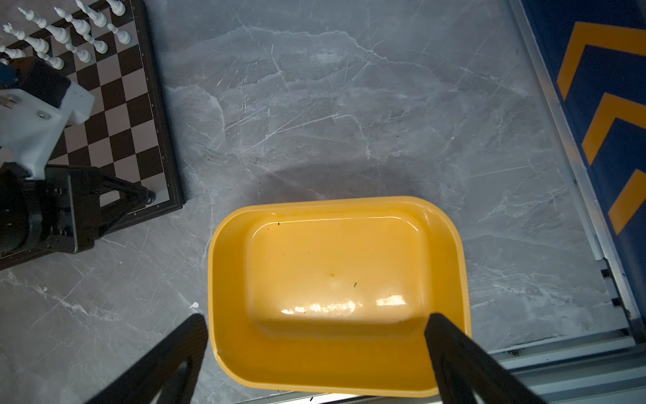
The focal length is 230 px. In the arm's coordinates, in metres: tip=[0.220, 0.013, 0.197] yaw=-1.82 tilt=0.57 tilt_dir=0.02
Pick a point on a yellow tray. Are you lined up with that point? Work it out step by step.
Yellow tray: at (333, 276)
Where the gripper would land: (338, 252)
Gap right in the picture ≈ -0.007 m
Gap up in the picture ≈ -0.026 m
Picture right, in the arm's axes = (cos(yaw), sin(yaw)) = (cos(-1.82), sin(-1.82)) = (-0.247, -0.969)
Picture up, in the arm's axes = (-sin(yaw), cos(yaw)) = (0.969, -0.247)
Move = gap right × picture right + gap up × picture up = -0.007 × (-0.247, -0.969) + (-0.026) × (0.969, -0.247) = (-0.023, 0.013) m
Goal = tip + move = (0.220, 0.013) + (-0.023, 0.013) = (0.197, 0.026) m
Distance to move = √((-0.023)² + 0.013²) = 0.026 m
Lined up (within 0.02 m)? 0.026 ≥ 0.02, so no
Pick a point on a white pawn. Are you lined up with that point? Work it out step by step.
White pawn: at (124, 37)
Where the gripper would land: (338, 252)
Gap right in the picture ≈ -0.291 m
Gap up in the picture ≈ 0.276 m
Picture right, in the arm's axes = (cos(yaw), sin(yaw)) = (cos(-1.82), sin(-1.82)) = (-0.247, -0.969)
Picture up, in the arm's axes = (-sin(yaw), cos(yaw)) = (0.969, -0.247)
Move = gap right × picture right + gap up × picture up = -0.291 × (-0.247, -0.969) + 0.276 × (0.969, -0.247) = (0.339, 0.214) m
Goal = tip + move = (0.220, 0.013) + (0.339, 0.214) = (0.559, 0.227) m
Distance to move = √(0.339² + 0.214²) = 0.401 m
Lined up (within 0.02 m)? 0.401 ≥ 0.02, so no
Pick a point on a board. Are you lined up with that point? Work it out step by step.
Board: at (122, 142)
Where the gripper would land: (338, 252)
Gap right in the picture ≈ -0.293 m
Gap up in the picture ≈ 0.138 m
Picture right, in the arm's axes = (cos(yaw), sin(yaw)) = (cos(-1.82), sin(-1.82)) = (-0.247, -0.969)
Picture up, in the arm's axes = (-sin(yaw), cos(yaw)) = (0.969, -0.247)
Move = gap right × picture right + gap up × picture up = -0.293 × (-0.247, -0.969) + 0.138 × (0.969, -0.247) = (0.206, 0.250) m
Goal = tip + move = (0.220, 0.013) + (0.206, 0.250) = (0.426, 0.263) m
Distance to move = √(0.206² + 0.250²) = 0.324 m
Lined up (within 0.02 m)? 0.324 ≥ 0.02, so no
